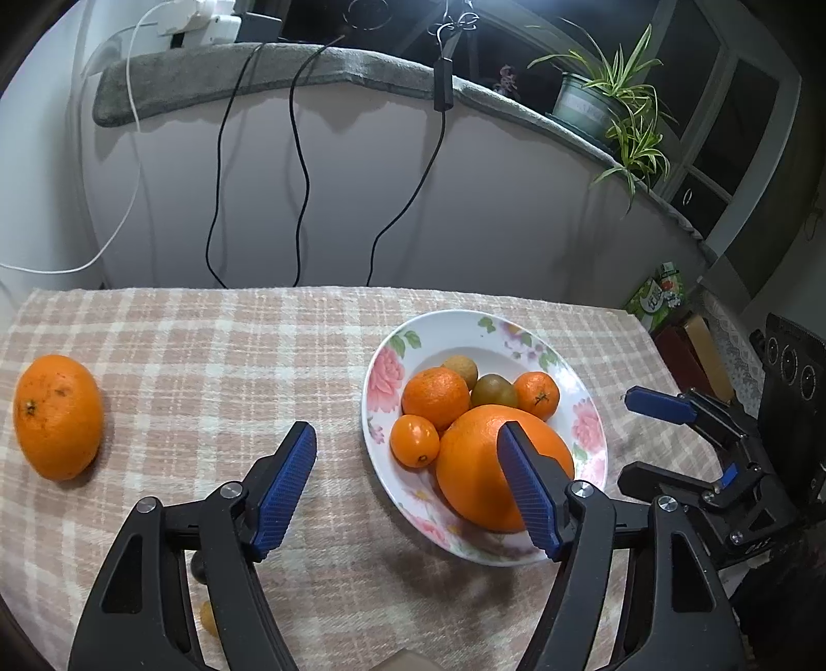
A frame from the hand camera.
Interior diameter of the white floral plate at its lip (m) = 0.167
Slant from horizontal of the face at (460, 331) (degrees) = 32
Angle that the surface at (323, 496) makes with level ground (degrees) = 0
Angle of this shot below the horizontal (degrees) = 45
